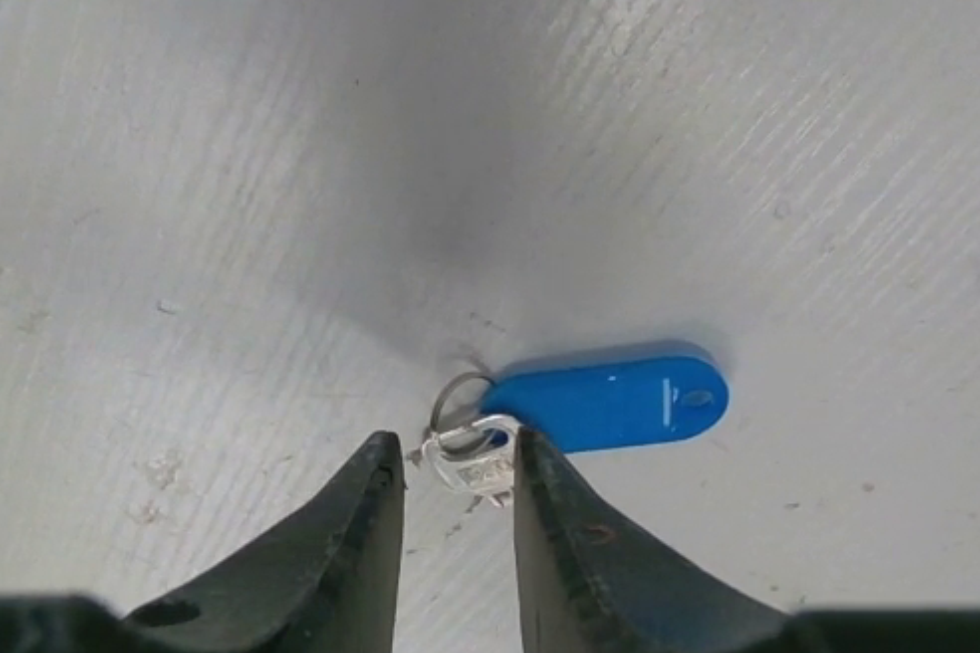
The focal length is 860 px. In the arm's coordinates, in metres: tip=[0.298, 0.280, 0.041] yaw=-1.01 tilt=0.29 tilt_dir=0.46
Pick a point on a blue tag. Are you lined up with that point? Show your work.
Blue tag: at (640, 401)
Going straight down, the gripper lands at: (453, 372)
Offset right in the image ≈ 0.037 m
Offset up in the image ≈ -0.005 m
Image right, in the arm's axes = (cos(yaw), sin(yaw)) = (cos(-1.01), sin(-1.01)) = (0.532, -0.847)
Image up, in the arm's axes = (-sin(yaw), cos(yaw)) = (0.847, 0.532)
Move = offset right × image right + offset up × image up = 0.037 × (0.532, -0.847) + (-0.005) × (0.847, 0.532) = (0.015, -0.034) m
New position = tip + move = (0.298, 0.280) + (0.015, -0.034) = (0.313, 0.246) m
Distance to move = √(0.015² + (-0.034)²) = 0.037 m
Lined up (within 0.02 m)? 0.037 ≥ 0.02, so no
